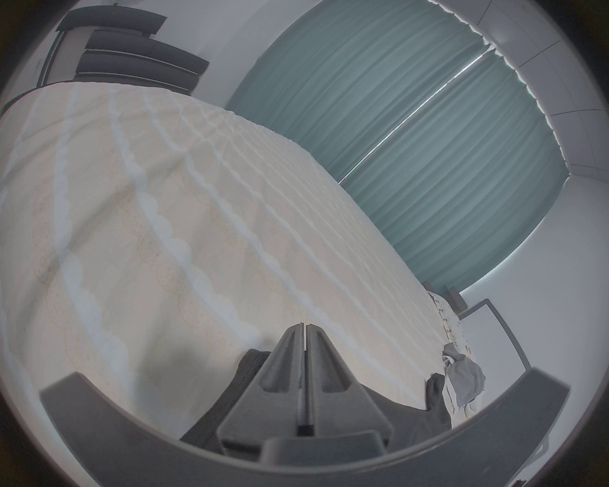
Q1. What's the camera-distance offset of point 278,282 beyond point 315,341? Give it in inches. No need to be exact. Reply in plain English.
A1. Around 4 inches, I think.

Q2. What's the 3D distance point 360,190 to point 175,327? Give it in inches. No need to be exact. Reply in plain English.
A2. Roughly 61 inches in a straight line.

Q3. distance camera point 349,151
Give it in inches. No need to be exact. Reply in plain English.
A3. Point 349,151 sits about 52 inches away.

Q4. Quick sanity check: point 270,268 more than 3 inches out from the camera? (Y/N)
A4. Y.

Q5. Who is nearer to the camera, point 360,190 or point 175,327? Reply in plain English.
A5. Point 175,327 is nearer the lens.

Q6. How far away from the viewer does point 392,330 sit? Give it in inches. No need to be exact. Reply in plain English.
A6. It's roughly 11 inches from the lens.

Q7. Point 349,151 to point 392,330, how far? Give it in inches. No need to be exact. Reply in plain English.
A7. Just about 58 inches.

